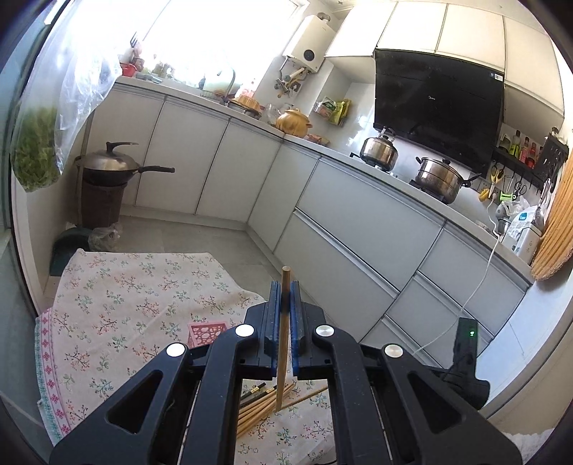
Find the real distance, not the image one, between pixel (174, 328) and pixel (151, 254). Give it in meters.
Going straight from pixel (174, 328) to pixel (151, 254) covers 0.26 metres.
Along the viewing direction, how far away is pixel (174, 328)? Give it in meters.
In camera coordinates, pixel (174, 328) has a depth of 0.41 metres.
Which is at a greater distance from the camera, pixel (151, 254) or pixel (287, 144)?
As for pixel (151, 254) and pixel (287, 144), the farther away is pixel (287, 144).
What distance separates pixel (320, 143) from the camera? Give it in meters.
From the viewpoint of this photo, pixel (320, 143) is 1.67 metres away.
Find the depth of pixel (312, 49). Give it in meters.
The distance between the camera and pixel (312, 49) comes out to 1.40 metres.
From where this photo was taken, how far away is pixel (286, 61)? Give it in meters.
The range from the camera to pixel (286, 61) is 1.48 metres.
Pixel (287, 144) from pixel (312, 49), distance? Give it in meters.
As the crow flies, pixel (287, 144) to pixel (312, 49) is 1.04 metres.
